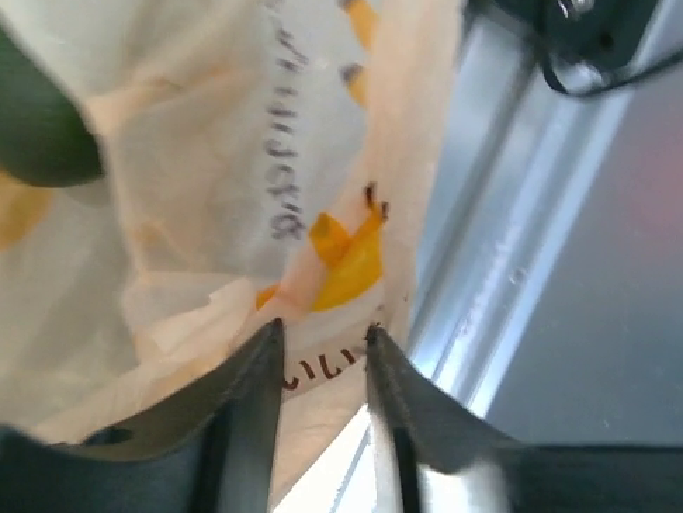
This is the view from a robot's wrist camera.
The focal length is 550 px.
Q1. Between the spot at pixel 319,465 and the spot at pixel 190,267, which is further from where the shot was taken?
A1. It's the spot at pixel 319,465.

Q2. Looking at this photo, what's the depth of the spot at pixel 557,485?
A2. Around 3.1 centimetres.

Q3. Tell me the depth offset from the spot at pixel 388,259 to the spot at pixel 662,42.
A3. By about 6.2 centimetres.

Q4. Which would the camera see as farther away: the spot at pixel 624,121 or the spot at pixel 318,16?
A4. The spot at pixel 624,121 is farther.

